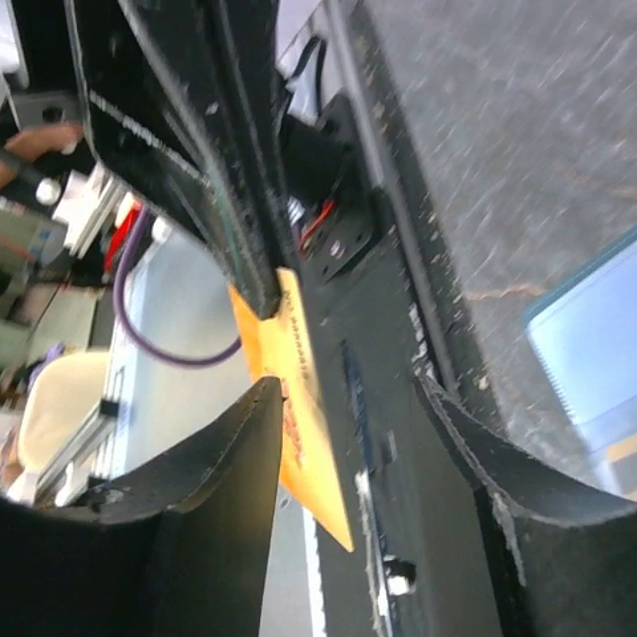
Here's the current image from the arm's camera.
From the wrist camera view, is the yellow card at 276,339 on the gripper's left side? Format: JSON

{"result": true}

how far away is the yellow card at 276,339 from the camera in this shot
I need it in meters. A rough figure will do. Format: JSON

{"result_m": 0.16}

